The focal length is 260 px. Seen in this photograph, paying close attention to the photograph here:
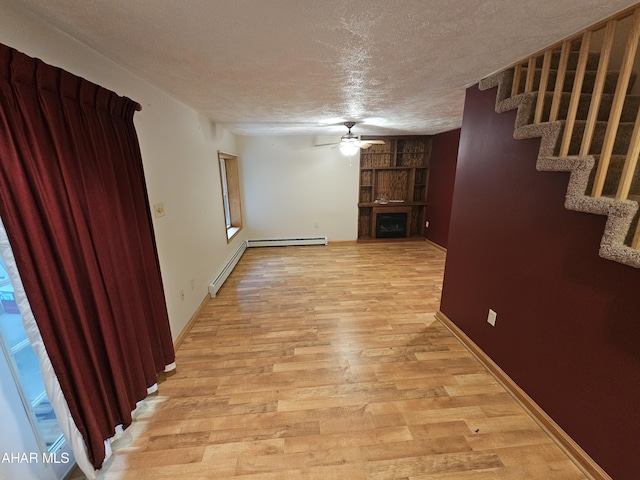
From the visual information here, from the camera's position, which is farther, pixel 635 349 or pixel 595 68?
pixel 595 68

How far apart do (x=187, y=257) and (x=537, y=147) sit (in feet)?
9.78

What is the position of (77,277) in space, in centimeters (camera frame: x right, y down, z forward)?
(-116, 18, 122)

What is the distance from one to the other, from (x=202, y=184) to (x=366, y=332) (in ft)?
8.29

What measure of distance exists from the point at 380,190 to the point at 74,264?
5.29 metres

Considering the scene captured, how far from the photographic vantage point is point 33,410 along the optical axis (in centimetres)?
116

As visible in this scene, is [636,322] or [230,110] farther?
[230,110]

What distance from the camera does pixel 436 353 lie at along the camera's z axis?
2.26 meters

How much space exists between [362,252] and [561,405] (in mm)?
3667

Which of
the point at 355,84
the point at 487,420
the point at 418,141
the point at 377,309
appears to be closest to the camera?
the point at 487,420

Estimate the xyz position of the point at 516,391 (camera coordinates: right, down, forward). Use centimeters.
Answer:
(138, 106, 179)

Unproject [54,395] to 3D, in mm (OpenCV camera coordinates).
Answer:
(-1159, 679, 1117)

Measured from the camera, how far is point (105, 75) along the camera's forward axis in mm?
1530

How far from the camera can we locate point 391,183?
5.68 meters

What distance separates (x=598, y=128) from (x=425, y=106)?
1.57m

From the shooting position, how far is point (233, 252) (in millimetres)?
4461

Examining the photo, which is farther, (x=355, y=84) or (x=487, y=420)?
(x=355, y=84)

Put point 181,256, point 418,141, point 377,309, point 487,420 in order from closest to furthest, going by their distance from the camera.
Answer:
1. point 487,420
2. point 181,256
3. point 377,309
4. point 418,141

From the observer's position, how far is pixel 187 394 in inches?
73.2

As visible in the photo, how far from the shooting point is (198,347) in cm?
235

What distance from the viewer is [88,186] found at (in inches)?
50.6

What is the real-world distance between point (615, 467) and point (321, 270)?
330 cm

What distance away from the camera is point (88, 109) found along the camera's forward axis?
128cm
